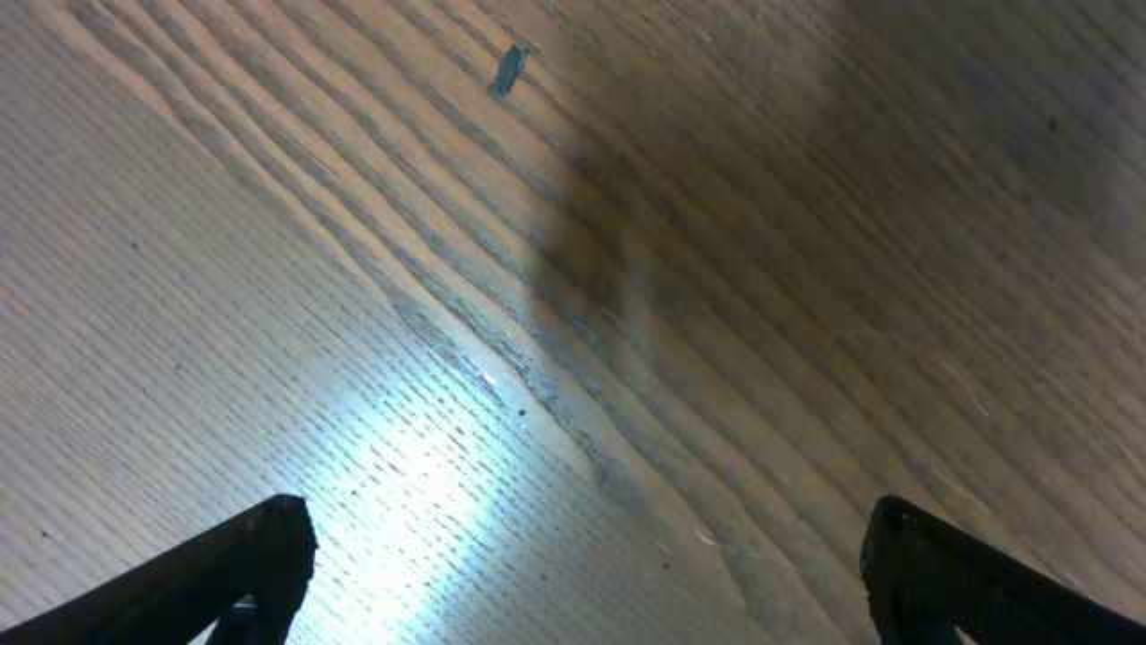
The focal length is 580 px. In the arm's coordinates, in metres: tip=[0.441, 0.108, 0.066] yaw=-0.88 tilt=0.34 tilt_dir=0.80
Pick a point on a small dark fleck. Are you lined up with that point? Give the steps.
Small dark fleck: pixel (511, 65)
Where the gripper would land: (583, 403)
Offset right in the picture ≈ -0.021 m
Offset up in the picture ≈ 0.098 m
Picture right, in the arm's axes = (cos(yaw), sin(yaw)) = (cos(-0.88), sin(-0.88)) = (0.637, -0.771)
Picture up, in the arm's axes = (-sin(yaw), cos(yaw)) = (0.771, 0.637)
Move = offset right × picture right + offset up × picture up = -0.021 × (0.637, -0.771) + 0.098 × (0.771, 0.637) = (0.062, 0.079) m
New position = tip + move = (0.441, 0.108) + (0.062, 0.079) = (0.503, 0.187) m
Distance to move = √(0.062² + 0.079²) = 0.100 m
Lined up (within 0.02 m)? 0.100 ≥ 0.02, so no
